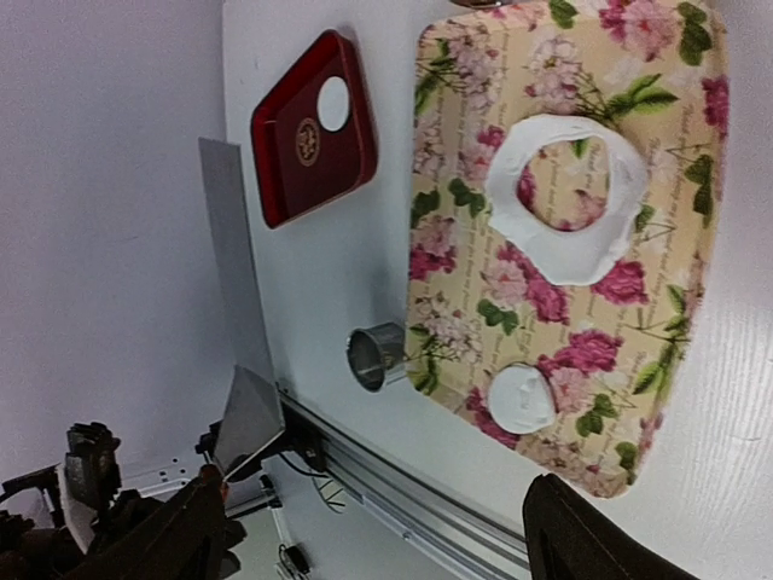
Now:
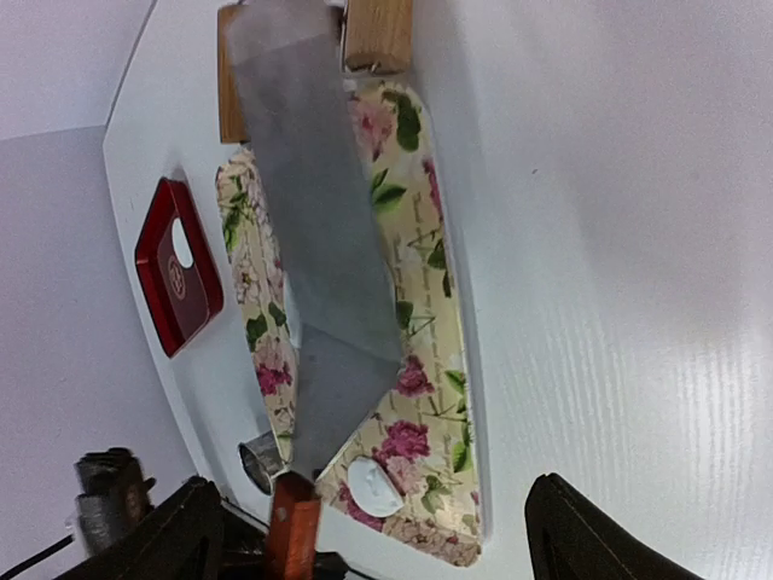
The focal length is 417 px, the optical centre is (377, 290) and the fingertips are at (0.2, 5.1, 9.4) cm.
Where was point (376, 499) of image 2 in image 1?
[521, 413]
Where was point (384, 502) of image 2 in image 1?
[531, 416]
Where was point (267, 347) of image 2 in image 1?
[431, 227]
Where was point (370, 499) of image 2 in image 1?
[512, 412]
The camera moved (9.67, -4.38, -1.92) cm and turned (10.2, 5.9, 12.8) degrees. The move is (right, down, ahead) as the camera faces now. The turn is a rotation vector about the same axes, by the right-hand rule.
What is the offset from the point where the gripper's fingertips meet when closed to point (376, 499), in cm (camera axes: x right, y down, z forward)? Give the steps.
Same point in image 1: (521, 413)
Lens distortion: too large to triangulate
Estimated depth ≈ 28.8 cm
Right of the camera ≈ -0.1 cm
Down from the camera ≈ 15.8 cm
From the fingertips = (right, down, depth) − fingertips = (-0.1, 15.8, 28.8) − (0.2, 5.1, 9.4) = (-0.3, 10.7, 19.4) cm
Would the fingertips close on that exact spot? no
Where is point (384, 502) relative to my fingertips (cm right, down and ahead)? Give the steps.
Same point in image 1: (531, 416)
Lens distortion: too large to triangulate
Estimated depth ≈ 28.1 cm
Right of the camera ≈ 0.5 cm
Down from the camera ≈ 15.6 cm
From the fingertips = (right, down, depth) − fingertips = (0.5, 15.6, 28.1) − (0.2, 5.1, 9.4) = (0.3, 10.5, 18.7) cm
Would the fingertips close on that exact spot? no
